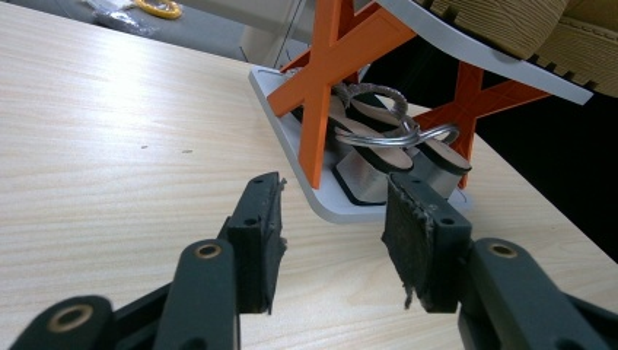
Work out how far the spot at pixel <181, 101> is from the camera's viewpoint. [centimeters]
31.5 centimeters
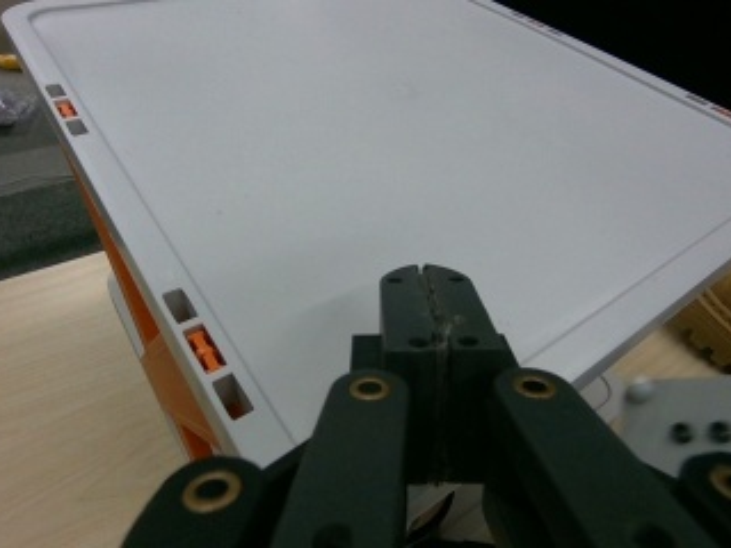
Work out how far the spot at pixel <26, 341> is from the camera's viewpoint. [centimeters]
29.6 centimeters
